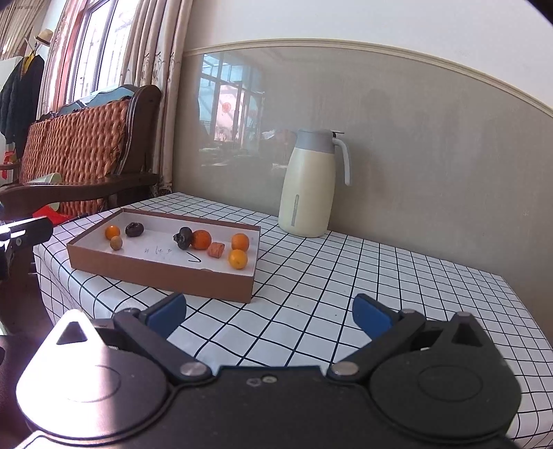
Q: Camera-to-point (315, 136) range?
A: Roughly 57.4 centimeters.
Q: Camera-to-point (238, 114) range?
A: Roughly 77.1 centimeters.
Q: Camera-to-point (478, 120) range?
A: Roughly 48.5 centimeters.
